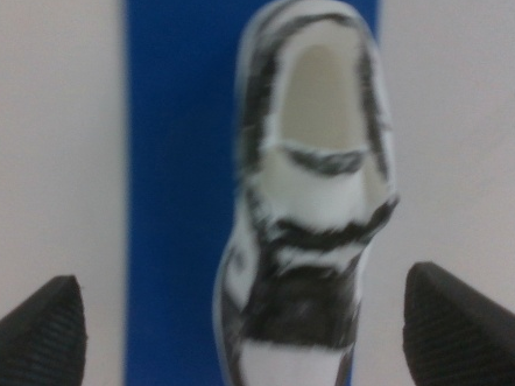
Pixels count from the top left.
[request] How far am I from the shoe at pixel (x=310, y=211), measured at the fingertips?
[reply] 42 millimeters
